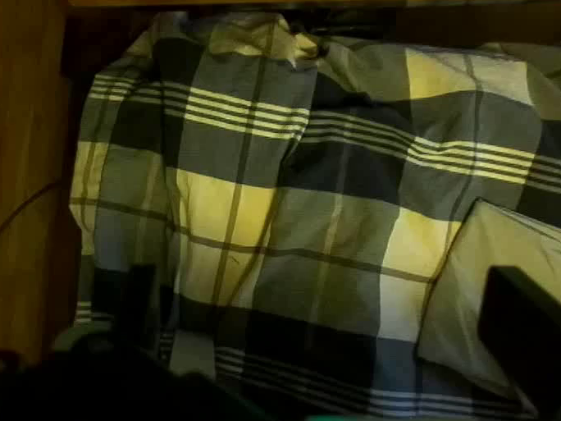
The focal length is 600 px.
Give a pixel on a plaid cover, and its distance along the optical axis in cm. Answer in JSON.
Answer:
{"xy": [331, 174], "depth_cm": 67.9}

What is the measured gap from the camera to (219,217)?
68.0cm

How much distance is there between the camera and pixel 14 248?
1144mm

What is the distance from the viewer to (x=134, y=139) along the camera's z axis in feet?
2.305

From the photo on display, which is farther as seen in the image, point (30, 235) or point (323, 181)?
point (30, 235)

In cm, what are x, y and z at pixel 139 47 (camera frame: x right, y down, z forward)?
(-18.0, -20.8, 75.6)

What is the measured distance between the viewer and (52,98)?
3.695 ft

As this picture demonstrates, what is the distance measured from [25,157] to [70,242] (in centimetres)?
18.9

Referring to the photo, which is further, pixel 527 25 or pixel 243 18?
pixel 527 25

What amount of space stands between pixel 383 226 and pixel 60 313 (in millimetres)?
759

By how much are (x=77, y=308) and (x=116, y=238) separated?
100 millimetres

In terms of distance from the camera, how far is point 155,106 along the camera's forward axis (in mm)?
701

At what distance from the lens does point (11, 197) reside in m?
1.134

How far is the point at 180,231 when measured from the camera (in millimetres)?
680

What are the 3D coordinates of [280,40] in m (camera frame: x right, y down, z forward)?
(-0.002, -0.199, 0.715)

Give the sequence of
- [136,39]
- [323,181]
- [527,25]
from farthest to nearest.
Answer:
[527,25] > [136,39] > [323,181]

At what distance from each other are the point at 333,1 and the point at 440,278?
1.084 feet

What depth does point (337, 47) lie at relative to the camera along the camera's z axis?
2.386 ft
